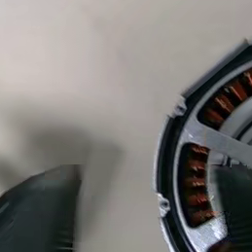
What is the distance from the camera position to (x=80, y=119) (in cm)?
20.1

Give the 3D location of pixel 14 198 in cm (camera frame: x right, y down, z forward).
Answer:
(-4.8, 3.1, 16.3)

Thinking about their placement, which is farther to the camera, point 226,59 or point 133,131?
point 133,131

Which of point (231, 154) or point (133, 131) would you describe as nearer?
point (231, 154)

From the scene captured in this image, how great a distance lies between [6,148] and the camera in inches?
9.07

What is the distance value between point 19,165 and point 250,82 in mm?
149

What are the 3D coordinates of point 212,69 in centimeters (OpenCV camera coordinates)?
(2.6, -1.7, 11.9)

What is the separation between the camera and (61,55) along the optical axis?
0.213m

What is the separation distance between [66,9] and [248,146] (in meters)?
0.140

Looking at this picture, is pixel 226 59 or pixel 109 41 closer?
pixel 226 59

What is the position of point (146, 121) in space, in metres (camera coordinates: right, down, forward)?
(0.009, -0.002, 0.180)

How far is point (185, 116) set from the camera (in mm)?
121

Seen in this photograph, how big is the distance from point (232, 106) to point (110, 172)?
8.4cm

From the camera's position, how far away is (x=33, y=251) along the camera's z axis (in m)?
0.064

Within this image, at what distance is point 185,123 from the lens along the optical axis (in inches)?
4.75

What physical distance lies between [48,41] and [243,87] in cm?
13.3

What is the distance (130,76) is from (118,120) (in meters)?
0.022

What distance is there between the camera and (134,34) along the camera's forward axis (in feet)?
0.620

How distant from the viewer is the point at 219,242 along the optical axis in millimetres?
112

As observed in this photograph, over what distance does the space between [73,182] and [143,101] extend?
0.320 ft

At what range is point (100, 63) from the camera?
198 mm
